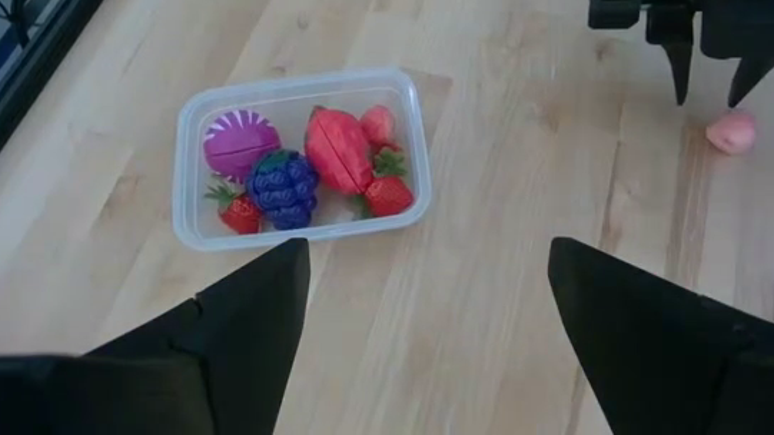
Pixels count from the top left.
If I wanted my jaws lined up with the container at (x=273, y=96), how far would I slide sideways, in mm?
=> Should be 98mm left.
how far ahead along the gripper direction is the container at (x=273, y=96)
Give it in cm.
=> The container at (x=273, y=96): 25cm.
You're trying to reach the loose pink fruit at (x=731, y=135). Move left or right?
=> Easy: right.
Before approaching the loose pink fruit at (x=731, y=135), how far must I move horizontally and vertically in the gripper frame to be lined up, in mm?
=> It's 254mm right and 32mm down.
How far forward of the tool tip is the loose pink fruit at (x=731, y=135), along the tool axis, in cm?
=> Roughly 25cm ahead of the tips.
